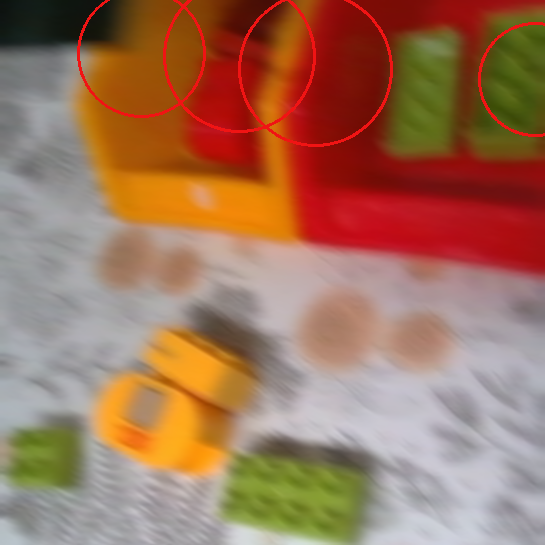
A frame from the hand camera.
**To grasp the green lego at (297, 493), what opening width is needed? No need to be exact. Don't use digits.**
three centimetres

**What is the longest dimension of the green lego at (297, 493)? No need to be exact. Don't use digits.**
six centimetres

